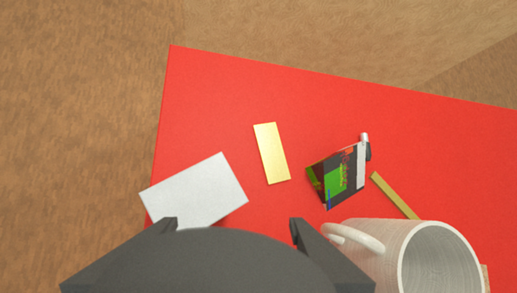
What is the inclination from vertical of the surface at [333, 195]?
54 degrees
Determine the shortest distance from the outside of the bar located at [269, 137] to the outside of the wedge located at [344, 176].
0.9 inches
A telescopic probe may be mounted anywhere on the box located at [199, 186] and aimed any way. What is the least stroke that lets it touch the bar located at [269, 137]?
1.8 inches
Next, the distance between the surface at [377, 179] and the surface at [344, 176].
2.5 inches
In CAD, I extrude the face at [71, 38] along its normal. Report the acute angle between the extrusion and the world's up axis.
0 degrees
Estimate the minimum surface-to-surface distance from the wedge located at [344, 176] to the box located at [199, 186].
3.8 inches
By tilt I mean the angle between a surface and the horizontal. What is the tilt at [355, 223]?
88 degrees
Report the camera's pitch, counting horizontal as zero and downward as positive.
69 degrees
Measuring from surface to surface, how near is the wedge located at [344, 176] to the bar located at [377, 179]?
0.5 inches
